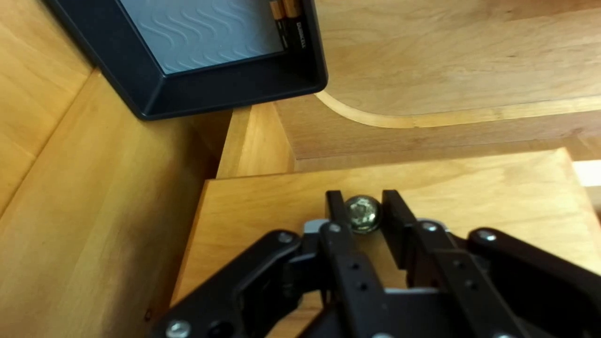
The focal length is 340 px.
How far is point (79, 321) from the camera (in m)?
0.24
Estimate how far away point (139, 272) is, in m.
0.29
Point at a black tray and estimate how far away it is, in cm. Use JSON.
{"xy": [230, 89], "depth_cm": 29.4}
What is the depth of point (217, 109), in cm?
29.0
